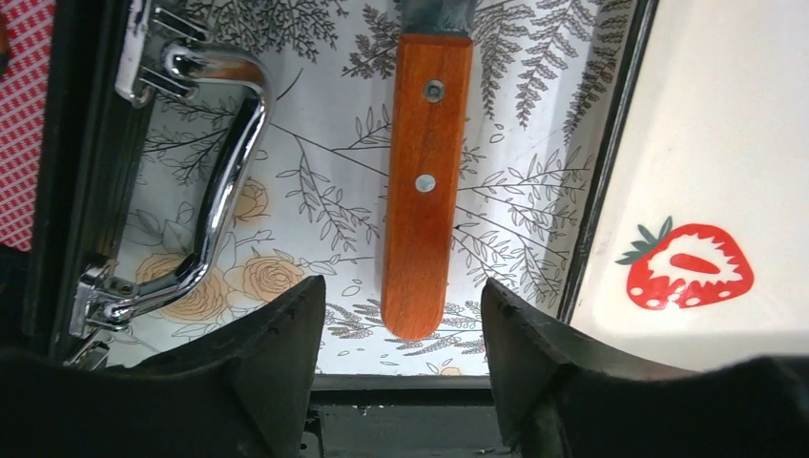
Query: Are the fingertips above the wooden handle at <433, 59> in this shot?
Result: No.
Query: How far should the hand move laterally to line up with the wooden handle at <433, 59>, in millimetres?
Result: 10 mm to the right.
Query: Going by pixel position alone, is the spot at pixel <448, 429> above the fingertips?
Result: No.
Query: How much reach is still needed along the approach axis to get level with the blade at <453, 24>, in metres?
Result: 0.051 m forward.
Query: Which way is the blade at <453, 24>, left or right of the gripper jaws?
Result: Right, judging by the image.
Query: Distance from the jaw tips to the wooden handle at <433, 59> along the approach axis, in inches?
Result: Looks like 1.4 in.
